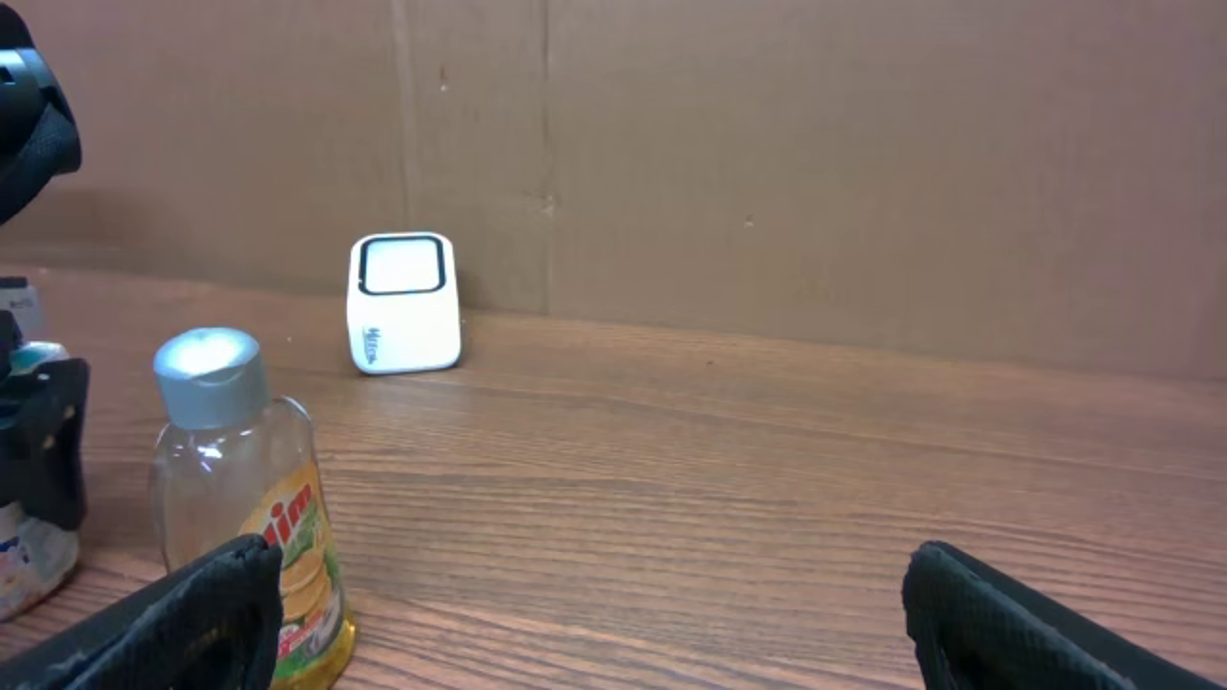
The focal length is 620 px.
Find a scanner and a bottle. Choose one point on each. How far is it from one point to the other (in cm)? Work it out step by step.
Scanner: at (405, 303), depth ≈ 51.1 cm
Bottle: at (240, 501), depth ≈ 21.6 cm
Difference in the image plane ≈ 9.5 cm
Depth difference = 51.1 - 21.6 = 29.5 cm
Total distance = √(difference in the image plane² + depth difference²) = √(9.5² + 29.5²) = 31.0 cm
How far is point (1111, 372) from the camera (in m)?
0.581
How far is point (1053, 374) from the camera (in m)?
0.573
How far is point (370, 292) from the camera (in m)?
0.517
